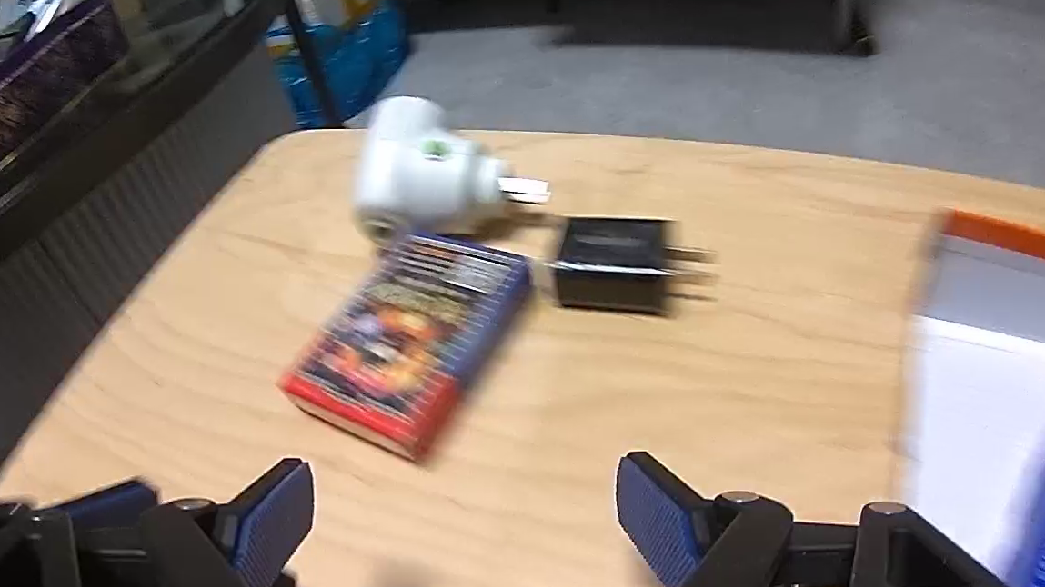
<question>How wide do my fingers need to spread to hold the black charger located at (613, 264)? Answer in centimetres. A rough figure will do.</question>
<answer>I'd estimate 4 cm.</answer>
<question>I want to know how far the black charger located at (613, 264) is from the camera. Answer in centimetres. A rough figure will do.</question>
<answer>Somewhere near 24 cm.</answer>
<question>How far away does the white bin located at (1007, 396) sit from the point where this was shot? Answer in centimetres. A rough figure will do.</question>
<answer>Roughly 18 cm.</answer>
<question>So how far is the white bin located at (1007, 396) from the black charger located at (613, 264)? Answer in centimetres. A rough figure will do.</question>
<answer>Best guess: 16 cm.</answer>
